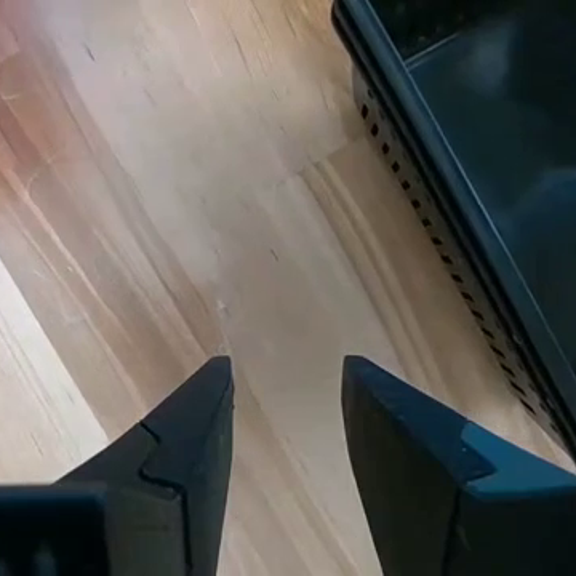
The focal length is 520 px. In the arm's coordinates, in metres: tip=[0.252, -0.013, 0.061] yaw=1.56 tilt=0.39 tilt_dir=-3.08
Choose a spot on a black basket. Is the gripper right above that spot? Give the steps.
Black basket: at (557, 106)
Spot straight below the gripper: (280, 347)
Offset right in the picture ≈ 0.099 m
Offset up in the picture ≈ 0.086 m
Picture right, in the arm's axes = (cos(yaw), sin(yaw)) = (cos(1.56), sin(1.56)) = (0.011, 1.000)
Picture up, in the arm's axes = (-sin(yaw), cos(yaw)) = (-1.000, 0.011)
Move = offset right × picture right + offset up × picture up = 0.099 × (0.011, 1.000) + 0.086 × (-1.000, 0.011) = (-0.085, 0.100) m
New position = tip + move = (0.252, -0.013) + (-0.085, 0.100) = (0.167, 0.087) m
Length of the move = √((-0.085)² + 0.100²) = 0.131 m
Lined up (within 0.02 m)? 0.131 ≥ 0.02, so no
